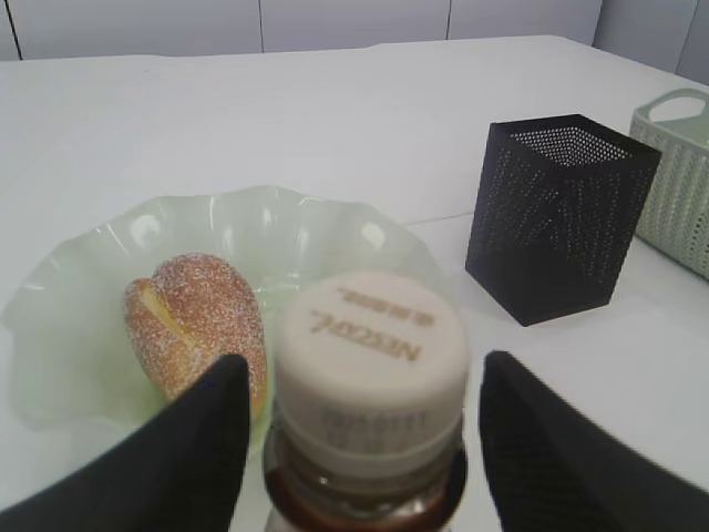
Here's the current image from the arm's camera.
(1) Compute the norm of the vector from the bread at pixel (193,323) to the plate at pixel (276,232). In mm, please. Return JSON.
Solution: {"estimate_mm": 127}
(2) What depth does the camera see the spot at (285,90) at? In mm, please. Return JSON.
Solution: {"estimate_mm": 743}
(3) From this vantage point, how far off is the plate at pixel (276,232)? In mm, please. Return JSON.
Solution: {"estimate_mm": 366}
(4) From where this photo was taken, how far away is the bread at pixel (193,323)? In mm, please. Return JSON.
Solution: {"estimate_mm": 249}
(5) What is the depth value of the spot at (521,371)? In mm, please. Return JSON.
Solution: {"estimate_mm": 107}
(6) Is the spot at (186,276) further back in the scene than the spot at (24,224)? Return JSON.
Solution: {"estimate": false}
